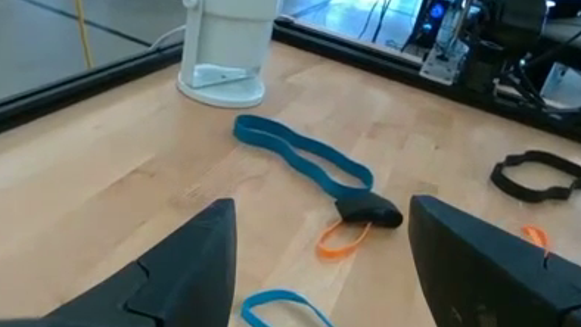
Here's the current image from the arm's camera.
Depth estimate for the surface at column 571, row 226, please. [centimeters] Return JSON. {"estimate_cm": 47.1}
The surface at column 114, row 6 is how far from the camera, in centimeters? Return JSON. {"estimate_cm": 324.3}
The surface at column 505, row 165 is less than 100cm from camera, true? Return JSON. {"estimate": true}
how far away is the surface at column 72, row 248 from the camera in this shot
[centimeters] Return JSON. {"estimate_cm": 30.4}
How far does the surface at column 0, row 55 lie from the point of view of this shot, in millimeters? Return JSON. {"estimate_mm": 2336}
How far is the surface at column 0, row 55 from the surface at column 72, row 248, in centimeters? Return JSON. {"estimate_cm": 250.5}
